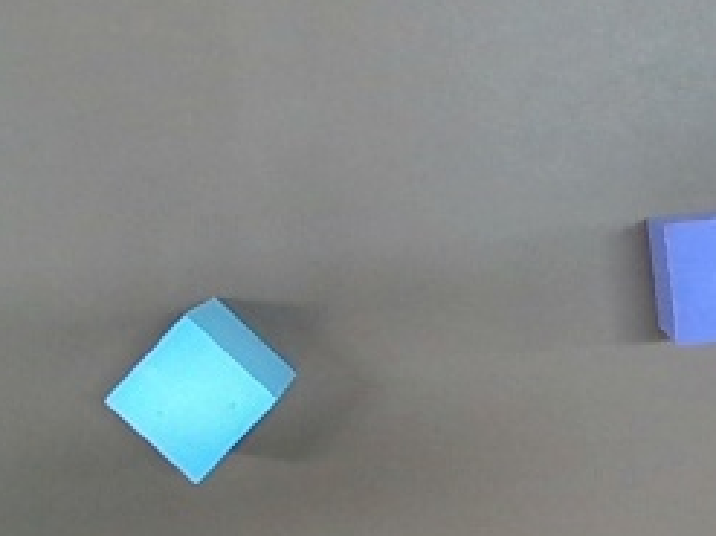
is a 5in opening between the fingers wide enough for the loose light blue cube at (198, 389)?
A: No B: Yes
B
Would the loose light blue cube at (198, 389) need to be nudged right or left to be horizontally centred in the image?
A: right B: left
A
